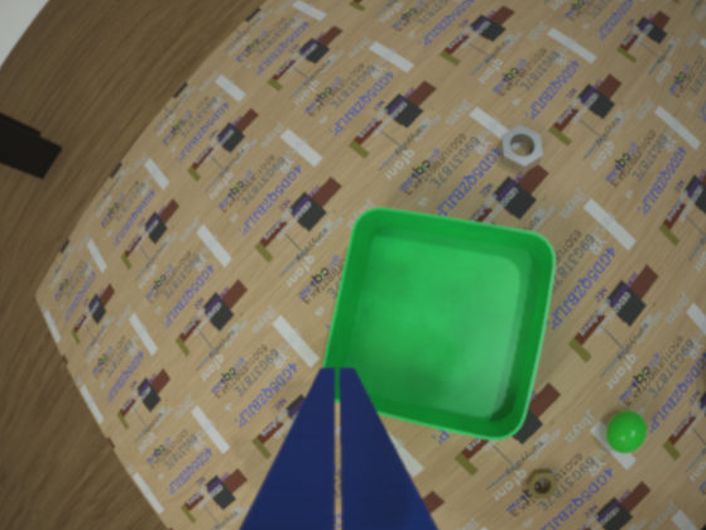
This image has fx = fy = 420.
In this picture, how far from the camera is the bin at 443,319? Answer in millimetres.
382 millimetres
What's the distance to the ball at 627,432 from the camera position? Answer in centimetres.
28.8 centimetres
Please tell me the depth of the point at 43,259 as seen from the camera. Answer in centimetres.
190.5 centimetres
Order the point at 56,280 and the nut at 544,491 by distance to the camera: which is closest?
the nut at 544,491
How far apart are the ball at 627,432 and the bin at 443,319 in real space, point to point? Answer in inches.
7.9 inches
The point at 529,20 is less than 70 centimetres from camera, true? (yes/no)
yes
